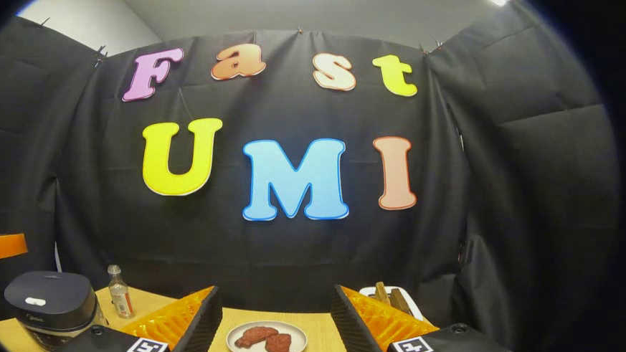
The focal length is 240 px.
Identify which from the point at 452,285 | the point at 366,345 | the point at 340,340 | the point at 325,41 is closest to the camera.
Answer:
the point at 366,345

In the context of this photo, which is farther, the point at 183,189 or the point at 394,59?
the point at 394,59

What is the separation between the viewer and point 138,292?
57.2 cm

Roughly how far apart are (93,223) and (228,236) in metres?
0.594

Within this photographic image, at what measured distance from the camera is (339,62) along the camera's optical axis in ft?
3.036

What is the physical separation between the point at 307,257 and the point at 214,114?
0.677 m

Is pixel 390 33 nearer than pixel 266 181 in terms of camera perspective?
No

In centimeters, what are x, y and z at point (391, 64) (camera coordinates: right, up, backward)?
(40.4, 61.7, -96.3)

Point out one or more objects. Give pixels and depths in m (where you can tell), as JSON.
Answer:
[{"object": "plate", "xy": [267, 343], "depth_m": 0.420}, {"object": "cooker", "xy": [51, 305]}, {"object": "small bottle", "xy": [120, 292], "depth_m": 0.395}]

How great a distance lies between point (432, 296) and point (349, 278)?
0.391m

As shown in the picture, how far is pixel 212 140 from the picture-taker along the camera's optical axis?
0.744 m

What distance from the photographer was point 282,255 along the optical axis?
0.725m

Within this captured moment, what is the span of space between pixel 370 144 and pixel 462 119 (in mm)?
446

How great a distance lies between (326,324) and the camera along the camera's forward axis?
1.819 feet

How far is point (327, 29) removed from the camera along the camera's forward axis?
1.008 m

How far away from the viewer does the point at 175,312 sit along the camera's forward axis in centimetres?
8.1

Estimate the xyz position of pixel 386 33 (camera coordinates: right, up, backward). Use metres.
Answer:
(0.461, 0.931, -1.036)

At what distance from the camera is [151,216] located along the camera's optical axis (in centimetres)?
66.5
